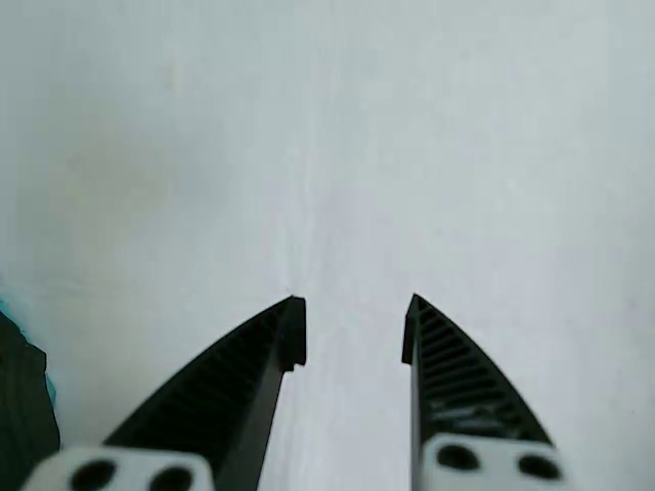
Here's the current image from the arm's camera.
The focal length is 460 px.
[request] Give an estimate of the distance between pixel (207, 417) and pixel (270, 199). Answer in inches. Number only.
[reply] 8.8
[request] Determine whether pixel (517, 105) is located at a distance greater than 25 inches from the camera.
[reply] no
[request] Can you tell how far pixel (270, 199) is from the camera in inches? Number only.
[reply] 11.8
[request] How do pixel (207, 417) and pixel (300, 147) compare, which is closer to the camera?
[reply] pixel (207, 417)
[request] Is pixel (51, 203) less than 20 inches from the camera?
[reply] yes
